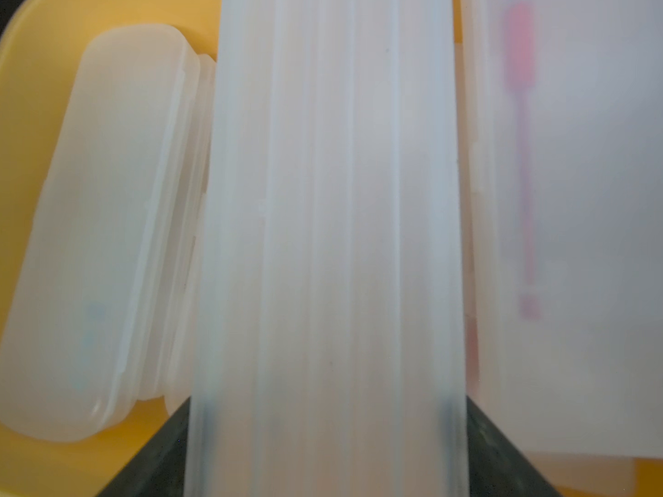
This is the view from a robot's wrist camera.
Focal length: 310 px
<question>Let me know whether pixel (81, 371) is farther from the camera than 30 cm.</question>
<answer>No</answer>
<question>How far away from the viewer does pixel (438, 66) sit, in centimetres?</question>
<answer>Pixel (438, 66) sits about 9.7 cm away.</answer>
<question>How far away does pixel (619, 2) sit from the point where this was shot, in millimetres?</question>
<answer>That's 107 mm.</answer>
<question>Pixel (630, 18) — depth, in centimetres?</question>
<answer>It's roughly 10.7 cm from the lens.</answer>
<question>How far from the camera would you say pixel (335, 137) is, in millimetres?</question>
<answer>I'd estimate 94 mm.</answer>
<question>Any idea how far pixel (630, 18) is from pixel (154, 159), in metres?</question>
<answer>That's roughly 0.211 m.</answer>
